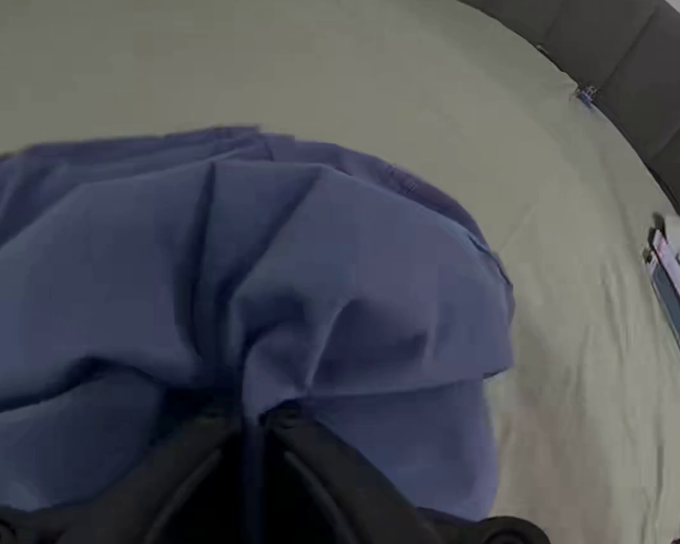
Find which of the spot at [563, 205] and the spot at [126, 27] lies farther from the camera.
spot at [563, 205]
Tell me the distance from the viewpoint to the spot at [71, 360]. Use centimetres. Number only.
9.0
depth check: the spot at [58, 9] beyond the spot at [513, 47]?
no
